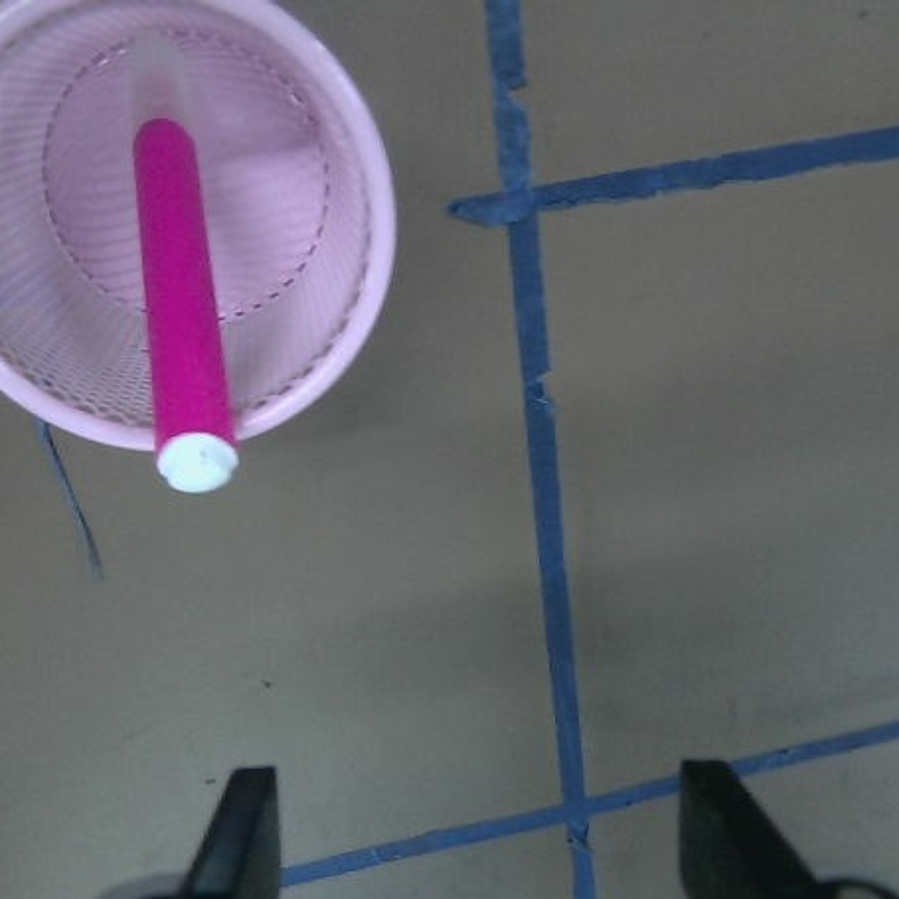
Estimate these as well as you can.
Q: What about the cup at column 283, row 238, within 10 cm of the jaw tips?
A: no
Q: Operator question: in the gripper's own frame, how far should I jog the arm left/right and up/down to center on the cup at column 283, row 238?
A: left by 4.9 cm, up by 11.4 cm
